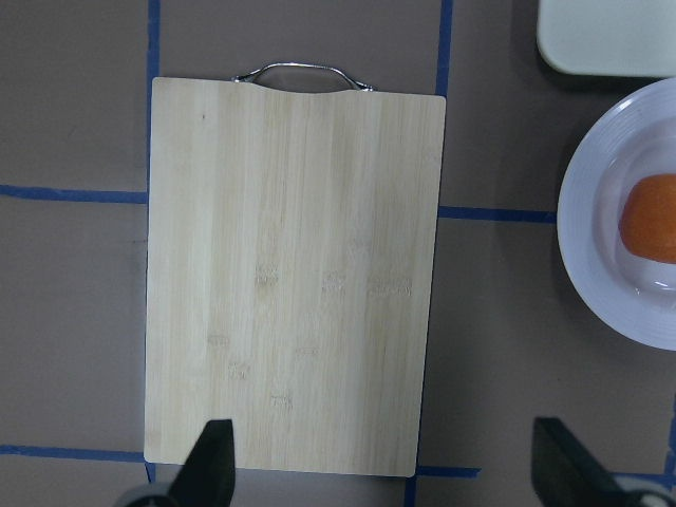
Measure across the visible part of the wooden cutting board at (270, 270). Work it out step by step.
Actual size ≈ 24.4 cm
Endpoints: (147, 267), (431, 274)
Size in the image = √((431 − 147)² + (274 − 267)²) = 284 px
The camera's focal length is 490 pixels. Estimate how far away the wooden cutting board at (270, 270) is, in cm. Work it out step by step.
Distance from the camera = focal length × actual size / size in the image = 490 × 24.4 / 284 = 42.1 cm
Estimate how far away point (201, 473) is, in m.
0.12
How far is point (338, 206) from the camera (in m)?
0.41
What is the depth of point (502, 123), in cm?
41.7
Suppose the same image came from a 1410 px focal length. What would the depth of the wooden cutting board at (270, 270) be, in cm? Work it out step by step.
Distance from the camera = focal length × actual size / size in the image = 1410 × 24.4 / 284 = 121.1 cm
